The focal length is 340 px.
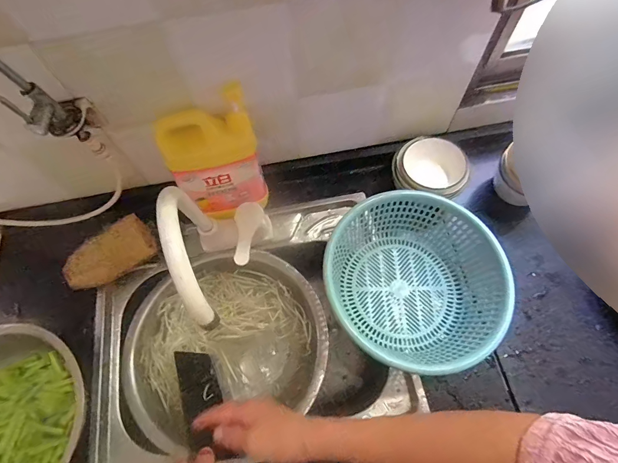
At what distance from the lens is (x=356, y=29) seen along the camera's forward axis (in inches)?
17.91

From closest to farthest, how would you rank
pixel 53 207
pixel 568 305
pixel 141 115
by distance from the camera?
pixel 141 115
pixel 568 305
pixel 53 207

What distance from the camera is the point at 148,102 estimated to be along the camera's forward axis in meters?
0.49

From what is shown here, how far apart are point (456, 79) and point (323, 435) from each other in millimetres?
548

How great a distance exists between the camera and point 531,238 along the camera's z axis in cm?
62.6

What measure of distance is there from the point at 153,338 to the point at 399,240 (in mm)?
471

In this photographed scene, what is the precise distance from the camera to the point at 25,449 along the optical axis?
478 millimetres

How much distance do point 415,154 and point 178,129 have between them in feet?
1.41

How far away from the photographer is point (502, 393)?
0.52 m

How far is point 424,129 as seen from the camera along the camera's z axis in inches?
24.92

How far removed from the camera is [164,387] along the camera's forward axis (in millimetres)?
562

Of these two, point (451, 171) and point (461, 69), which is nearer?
point (461, 69)

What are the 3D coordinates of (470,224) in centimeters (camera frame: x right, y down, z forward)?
(25.7, -1.1, 53.5)

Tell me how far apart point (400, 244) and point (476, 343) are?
0.21m

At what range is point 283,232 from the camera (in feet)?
2.12

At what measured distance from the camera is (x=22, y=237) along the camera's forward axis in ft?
2.22

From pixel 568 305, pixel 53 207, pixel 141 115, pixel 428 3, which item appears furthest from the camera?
pixel 53 207

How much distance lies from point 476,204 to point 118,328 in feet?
2.36

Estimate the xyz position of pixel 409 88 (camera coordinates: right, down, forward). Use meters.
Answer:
(0.169, -0.240, 0.563)

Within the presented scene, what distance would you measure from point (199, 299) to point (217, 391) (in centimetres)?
22.8

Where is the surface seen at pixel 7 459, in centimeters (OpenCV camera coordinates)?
(-41.6, 31.5, 46.2)

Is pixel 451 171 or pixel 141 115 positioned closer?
pixel 141 115

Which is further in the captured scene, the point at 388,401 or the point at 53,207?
the point at 53,207
